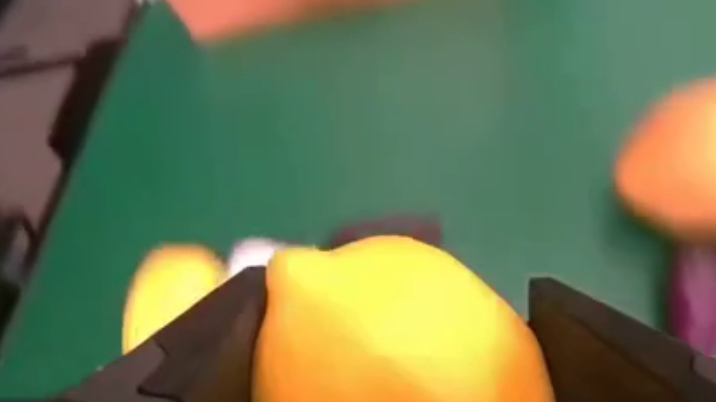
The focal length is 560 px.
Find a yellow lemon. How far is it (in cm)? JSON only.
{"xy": [181, 272], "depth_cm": 23.5}
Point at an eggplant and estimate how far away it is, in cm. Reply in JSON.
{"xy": [701, 281], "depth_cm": 20.8}
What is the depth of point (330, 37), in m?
0.39
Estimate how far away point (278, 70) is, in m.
0.38
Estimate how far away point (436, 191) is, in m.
0.29
